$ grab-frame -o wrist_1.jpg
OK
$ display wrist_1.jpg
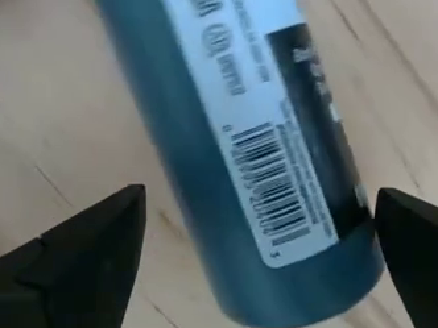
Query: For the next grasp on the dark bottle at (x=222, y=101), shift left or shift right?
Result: Left
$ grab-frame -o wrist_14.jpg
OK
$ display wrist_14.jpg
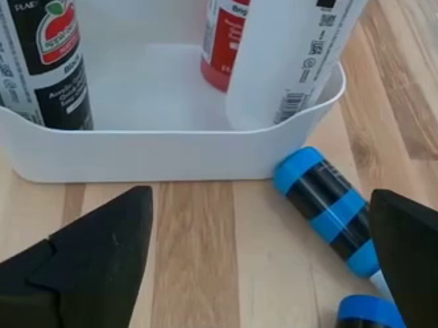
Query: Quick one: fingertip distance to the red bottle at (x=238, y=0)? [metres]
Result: About 0.178 m
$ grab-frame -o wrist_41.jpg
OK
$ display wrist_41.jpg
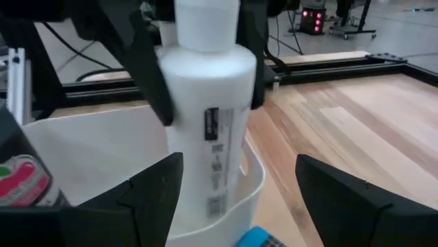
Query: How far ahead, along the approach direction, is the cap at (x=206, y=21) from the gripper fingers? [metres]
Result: About 0.006 m
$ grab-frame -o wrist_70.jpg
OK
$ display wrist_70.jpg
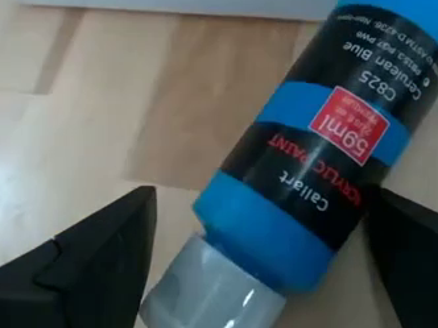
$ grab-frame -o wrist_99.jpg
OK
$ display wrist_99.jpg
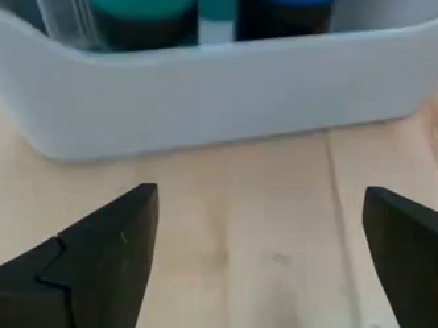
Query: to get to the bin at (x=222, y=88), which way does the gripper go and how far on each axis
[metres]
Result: 0.010 m left, then 0.019 m up, then 0.040 m forward
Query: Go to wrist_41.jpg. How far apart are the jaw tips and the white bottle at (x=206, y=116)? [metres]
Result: About 0.028 m
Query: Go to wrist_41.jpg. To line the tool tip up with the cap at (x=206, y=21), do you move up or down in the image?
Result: Up
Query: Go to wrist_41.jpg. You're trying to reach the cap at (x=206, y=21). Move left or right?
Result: Left
